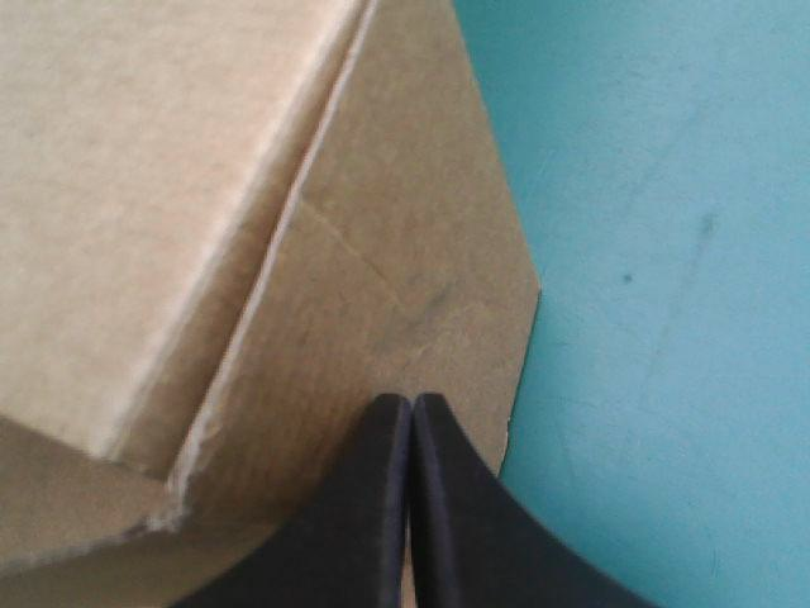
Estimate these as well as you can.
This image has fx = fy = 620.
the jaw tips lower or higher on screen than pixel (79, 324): Lower.
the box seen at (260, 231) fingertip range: 6.0 centimeters.
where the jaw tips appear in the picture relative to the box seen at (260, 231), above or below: Below.
